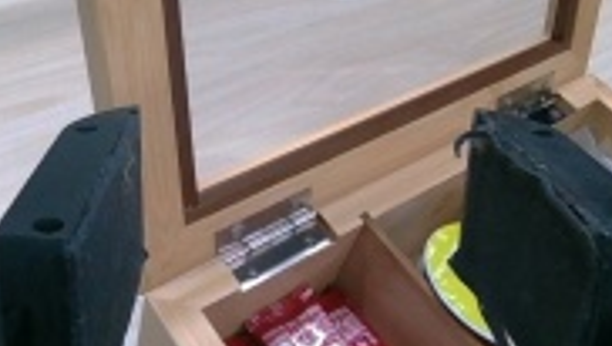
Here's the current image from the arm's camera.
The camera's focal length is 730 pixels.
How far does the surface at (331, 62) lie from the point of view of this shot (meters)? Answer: 0.239 meters
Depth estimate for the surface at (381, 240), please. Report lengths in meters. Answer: 0.247 meters
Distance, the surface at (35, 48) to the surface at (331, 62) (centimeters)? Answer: 19.9 centimeters
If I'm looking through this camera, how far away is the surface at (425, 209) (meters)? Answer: 0.272 meters
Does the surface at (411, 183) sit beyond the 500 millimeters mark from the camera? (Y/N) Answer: N
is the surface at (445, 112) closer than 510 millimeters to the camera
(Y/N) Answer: Y
